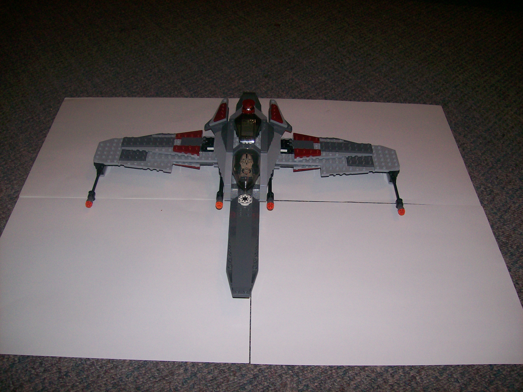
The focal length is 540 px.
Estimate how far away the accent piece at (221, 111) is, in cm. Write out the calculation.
Opposite edges: (224, 102), (216, 121)
True span ≈ 2.7 cm
Span in the image = √((224 - 216)² + (121 - 102)²) = 21 px
Distance = focal length × true span / span in the image = 540 × 2.7 / 21 = 69.4 cm
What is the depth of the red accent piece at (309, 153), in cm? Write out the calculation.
Opposite edges: (294, 153), (320, 150)
True span ≈ 3.2 cm
Span in the image = √((320 - 294)² + (153 - 150)²) = 26 px
Distance = focal length × true span / span in the image = 540 × 3.2 / 26 = 66.5 cm
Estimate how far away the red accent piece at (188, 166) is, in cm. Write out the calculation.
Opposite edges: (173, 164), (199, 165)
True span ≈ 3.2 cm
Span in the image = √((199 - 173)² + (165 - 164)²) = 26 px
Distance = focal length × true span / span in the image = 540 × 3.2 / 26 = 66.5 cm
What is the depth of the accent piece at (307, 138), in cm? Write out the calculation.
Opposite edges: (293, 136), (319, 139)
True span ≈ 3.3 cm
Span in the image = √((319 - 293)² + (139 - 136)²) = 26 px
Distance = focal length × true span / span in the image = 540 × 3.3 / 26 = 68.5 cm
